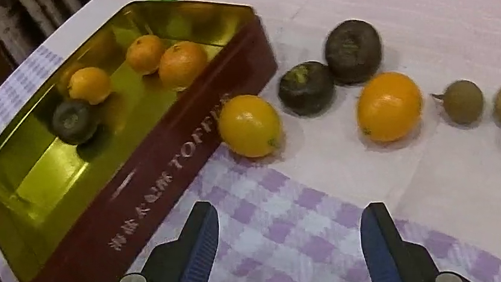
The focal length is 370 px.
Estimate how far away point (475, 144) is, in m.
0.189
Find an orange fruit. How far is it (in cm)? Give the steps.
Pixel: (391, 100)
Edges: (389, 72), (389, 141)
Apparent size = 141 - 72 = 69 px
Physical size: about 3.8 cm
Depth = focal length * physical size / apparent size = 370 * 3.8 / 69 = 20.4 cm
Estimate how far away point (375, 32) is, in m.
0.234
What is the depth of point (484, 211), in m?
0.163
